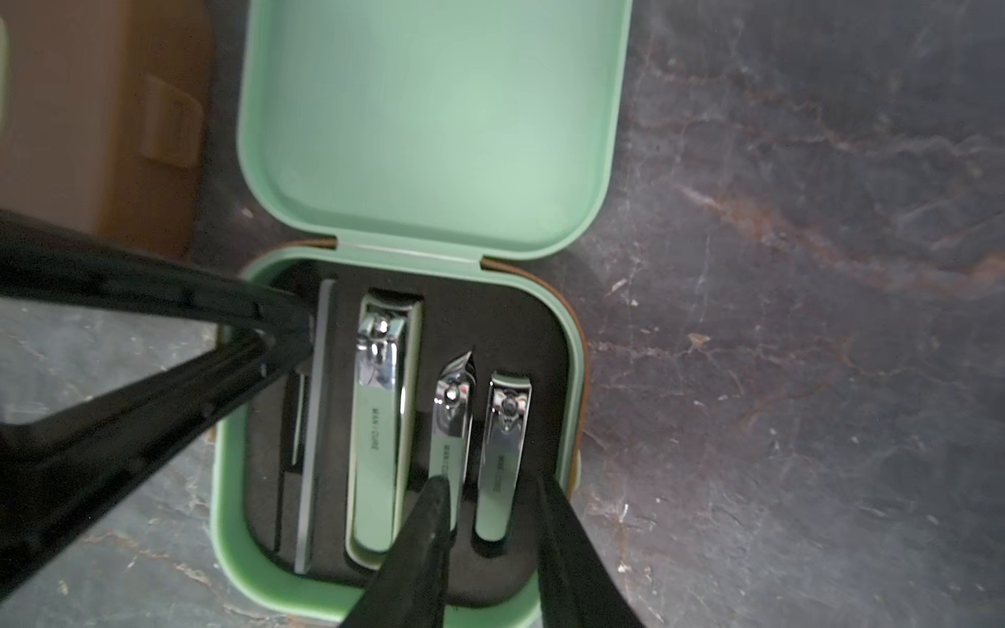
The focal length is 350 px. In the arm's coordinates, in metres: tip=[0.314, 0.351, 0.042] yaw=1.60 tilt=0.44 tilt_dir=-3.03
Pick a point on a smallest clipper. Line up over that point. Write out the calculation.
Smallest clipper: at (502, 452)
Where the gripper would land: (499, 465)
Offset right in the picture ≈ 0.001 m
Offset up in the picture ≈ 0.004 m
Picture right, in the arm's axes = (cos(yaw), sin(yaw)) = (cos(1.60), sin(1.60)) = (-0.029, 1.000)
Picture up, in the arm's axes = (-sin(yaw), cos(yaw)) = (-1.000, -0.029)
Move = offset right × picture right + offset up × picture up = 0.001 × (-0.029, 1.000) + 0.004 × (-1.000, -0.029) = (-0.004, 0.001) m
Goal = tip + move = (0.314, 0.351) + (-0.004, 0.001) = (0.310, 0.352) m
Length of the move = √((-0.004)² + 0.001²) = 0.004 m
Lined up before moving (within 0.02 m)? 0.004 < 0.02, so yes
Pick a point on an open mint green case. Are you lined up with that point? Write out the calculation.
Open mint green case: at (414, 135)
Where the gripper would land: (499, 465)
Offset right in the picture ≈ -0.028 m
Offset up in the picture ≈ 0.102 m
Picture right, in the arm's axes = (cos(yaw), sin(yaw)) = (cos(1.60), sin(1.60)) = (-0.029, 1.000)
Picture up, in the arm's axes = (-sin(yaw), cos(yaw)) = (-1.000, -0.029)
Move = offset right × picture right + offset up × picture up = -0.028 × (-0.029, 1.000) + 0.102 × (-1.000, -0.029) = (-0.101, -0.031) m
Goal = tip + move = (0.314, 0.351) + (-0.101, -0.031) = (0.213, 0.320) m
Length of the move = √((-0.101)² + (-0.031)²) = 0.106 m
Lined up (within 0.02 m)? 0.106 ≥ 0.02, so no
